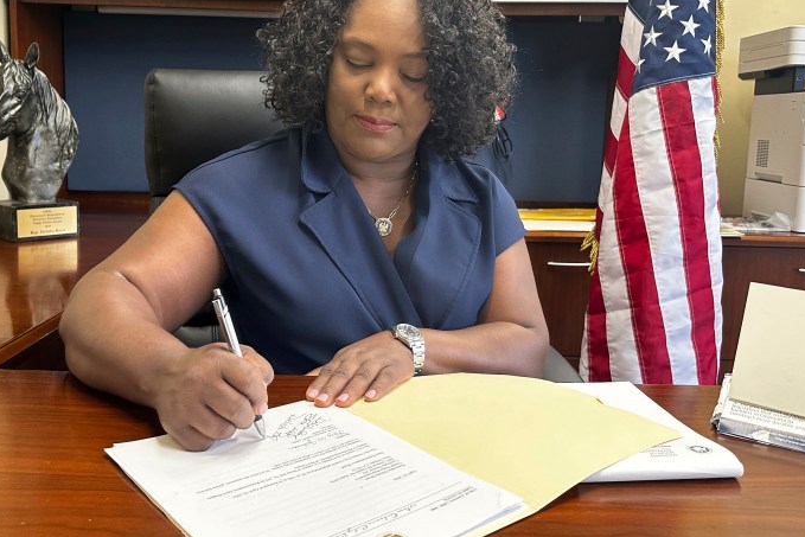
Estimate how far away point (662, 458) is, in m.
0.586
